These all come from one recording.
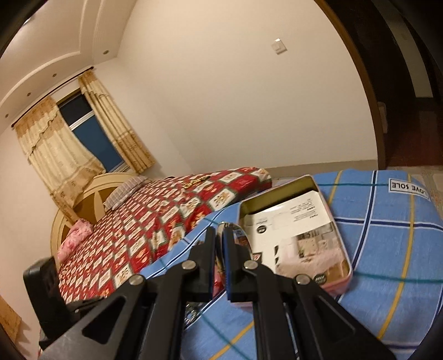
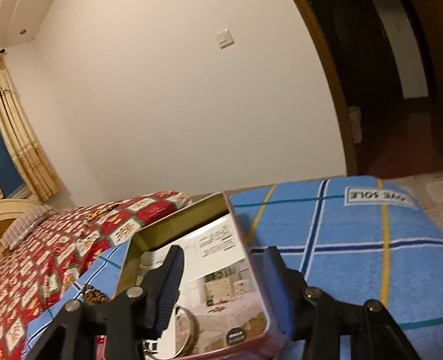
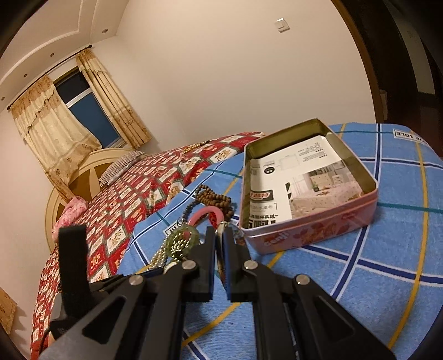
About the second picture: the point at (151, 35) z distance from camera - 1.12 meters
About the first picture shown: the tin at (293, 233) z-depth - 0.25 meters
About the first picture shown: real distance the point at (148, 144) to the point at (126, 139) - 0.35 meters
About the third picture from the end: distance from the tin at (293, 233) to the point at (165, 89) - 2.06 meters
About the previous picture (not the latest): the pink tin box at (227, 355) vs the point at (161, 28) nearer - The pink tin box at (227, 355)
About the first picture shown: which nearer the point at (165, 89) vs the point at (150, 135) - The point at (165, 89)
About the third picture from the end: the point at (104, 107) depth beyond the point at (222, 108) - 0.30 meters
